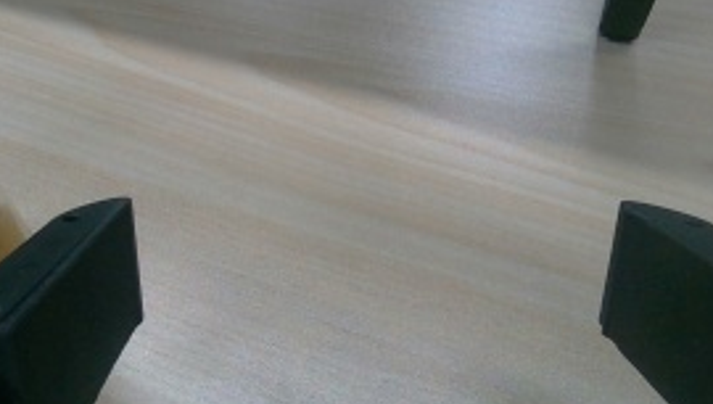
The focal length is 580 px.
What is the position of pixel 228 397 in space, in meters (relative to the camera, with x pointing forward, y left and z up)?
(0.164, 0.037, -0.056)

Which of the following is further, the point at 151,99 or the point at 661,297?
the point at 151,99

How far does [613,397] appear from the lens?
0.541ft

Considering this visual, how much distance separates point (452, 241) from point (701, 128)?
4.80 inches

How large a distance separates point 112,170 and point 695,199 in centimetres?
22.2

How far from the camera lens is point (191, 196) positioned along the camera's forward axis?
21.6 centimetres

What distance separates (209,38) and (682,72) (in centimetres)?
22.4

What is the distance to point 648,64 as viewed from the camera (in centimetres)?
27.0

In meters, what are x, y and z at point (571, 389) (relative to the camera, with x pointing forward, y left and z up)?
(0.166, -0.060, -0.052)

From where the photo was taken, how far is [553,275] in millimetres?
193

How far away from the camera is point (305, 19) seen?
0.30 meters

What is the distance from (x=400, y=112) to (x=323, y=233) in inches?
2.87

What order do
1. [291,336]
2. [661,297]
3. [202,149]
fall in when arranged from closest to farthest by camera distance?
[661,297]
[291,336]
[202,149]

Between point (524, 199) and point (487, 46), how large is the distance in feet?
0.32

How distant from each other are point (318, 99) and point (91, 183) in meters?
0.10

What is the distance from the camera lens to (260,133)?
0.24m

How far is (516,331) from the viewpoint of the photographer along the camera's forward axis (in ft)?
0.59

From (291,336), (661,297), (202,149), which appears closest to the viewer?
(661,297)

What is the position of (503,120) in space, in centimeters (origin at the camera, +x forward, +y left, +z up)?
(24.5, -6.1, 3.5)

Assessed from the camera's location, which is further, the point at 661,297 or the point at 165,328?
the point at 165,328

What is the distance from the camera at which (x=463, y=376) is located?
0.17 meters

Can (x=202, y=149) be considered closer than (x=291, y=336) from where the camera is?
No

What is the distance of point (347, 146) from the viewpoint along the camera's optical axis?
23.5cm
